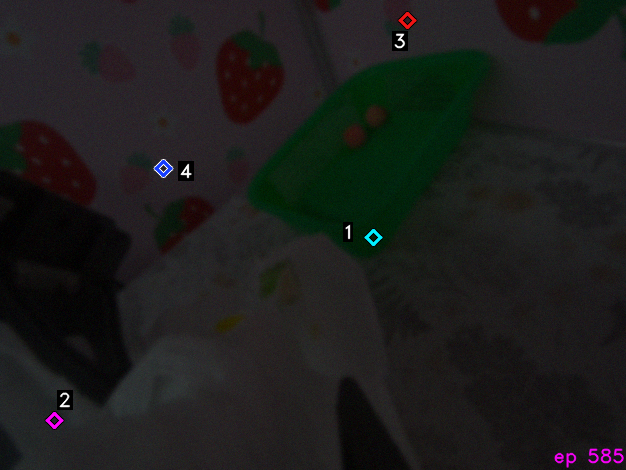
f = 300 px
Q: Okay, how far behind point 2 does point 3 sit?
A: approx. 17.4 inches
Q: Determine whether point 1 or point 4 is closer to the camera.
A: point 1
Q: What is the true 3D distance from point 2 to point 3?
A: approx. 25.6 inches
